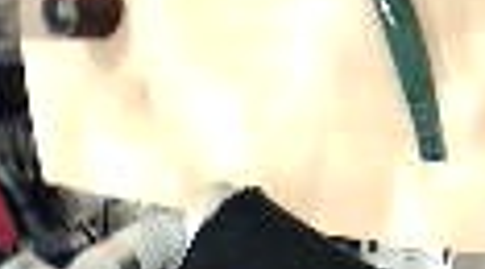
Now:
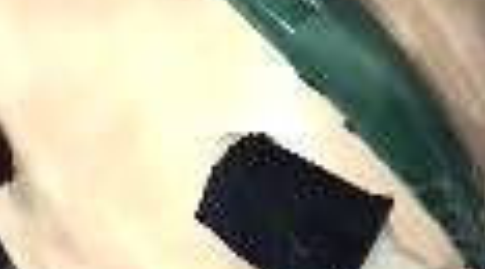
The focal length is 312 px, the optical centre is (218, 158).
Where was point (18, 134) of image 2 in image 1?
[135, 7]
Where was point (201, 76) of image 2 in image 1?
[328, 24]
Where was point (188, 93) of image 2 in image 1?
[316, 29]
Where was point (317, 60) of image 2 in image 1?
[398, 38]
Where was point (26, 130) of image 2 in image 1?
[148, 8]
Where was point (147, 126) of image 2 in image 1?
[278, 36]
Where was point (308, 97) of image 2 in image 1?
[376, 55]
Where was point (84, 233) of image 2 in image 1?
[166, 95]
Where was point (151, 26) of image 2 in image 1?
out of view
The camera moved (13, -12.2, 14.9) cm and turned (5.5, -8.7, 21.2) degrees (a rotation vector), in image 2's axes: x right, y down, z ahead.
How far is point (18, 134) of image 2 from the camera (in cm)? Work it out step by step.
Match in image 1: (135, 7)
Lens distortion: too large to triangulate
Estimated depth ≈ 35.5 cm
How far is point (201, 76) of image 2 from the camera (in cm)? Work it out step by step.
Match in image 1: (328, 24)
Lens distortion: too large to triangulate
Estimated depth ≈ 18.7 cm
